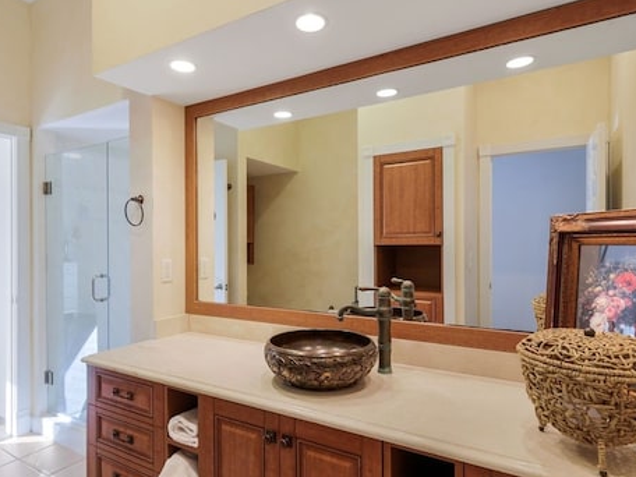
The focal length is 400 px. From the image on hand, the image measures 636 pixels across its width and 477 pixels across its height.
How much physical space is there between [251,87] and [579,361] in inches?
71.1

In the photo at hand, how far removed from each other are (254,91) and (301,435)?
1.64 meters

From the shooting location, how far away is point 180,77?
1.91 meters

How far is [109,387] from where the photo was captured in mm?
1677

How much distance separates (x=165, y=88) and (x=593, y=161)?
6.19ft

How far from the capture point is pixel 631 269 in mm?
1162

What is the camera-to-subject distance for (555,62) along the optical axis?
1.52 metres

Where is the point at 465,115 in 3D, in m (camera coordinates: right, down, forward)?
(0.58, -0.49, 1.67)

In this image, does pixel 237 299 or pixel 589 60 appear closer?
pixel 589 60

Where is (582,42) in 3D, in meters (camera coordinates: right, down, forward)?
(0.90, -0.67, 1.45)

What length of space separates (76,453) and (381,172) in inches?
106

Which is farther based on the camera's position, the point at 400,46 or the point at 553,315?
the point at 400,46

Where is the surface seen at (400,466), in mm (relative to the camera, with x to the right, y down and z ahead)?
(236, 658, 1156)

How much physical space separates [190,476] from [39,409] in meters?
2.15

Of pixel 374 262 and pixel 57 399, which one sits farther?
pixel 57 399

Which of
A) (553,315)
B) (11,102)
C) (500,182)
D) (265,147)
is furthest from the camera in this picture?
(11,102)

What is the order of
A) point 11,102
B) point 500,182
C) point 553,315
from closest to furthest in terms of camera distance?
1. point 553,315
2. point 500,182
3. point 11,102

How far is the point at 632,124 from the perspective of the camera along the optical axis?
1.41 m

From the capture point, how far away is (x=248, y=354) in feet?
5.99

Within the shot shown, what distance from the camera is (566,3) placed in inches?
55.9

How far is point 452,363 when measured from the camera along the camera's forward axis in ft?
5.15

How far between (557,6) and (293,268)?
56.6 inches

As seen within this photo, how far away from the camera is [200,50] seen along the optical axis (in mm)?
1654
